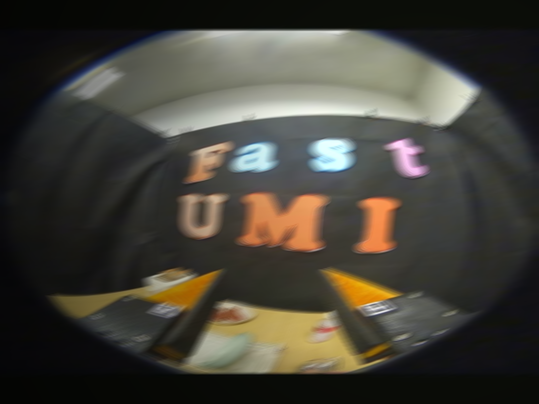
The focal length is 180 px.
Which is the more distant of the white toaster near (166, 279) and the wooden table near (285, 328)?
The white toaster
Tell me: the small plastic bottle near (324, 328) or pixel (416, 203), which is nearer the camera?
The small plastic bottle near (324, 328)
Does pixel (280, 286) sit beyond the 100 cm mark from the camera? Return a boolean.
False
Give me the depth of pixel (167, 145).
About 106.6 cm
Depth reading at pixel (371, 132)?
About 67.1 cm
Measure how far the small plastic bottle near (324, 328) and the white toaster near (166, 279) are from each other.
About 59.2 cm
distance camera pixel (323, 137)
About 73.1 cm
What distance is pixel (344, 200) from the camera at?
About 65.2 cm
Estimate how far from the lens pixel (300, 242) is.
About 66.3 cm
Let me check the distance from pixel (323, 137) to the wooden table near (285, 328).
About 86.7 cm
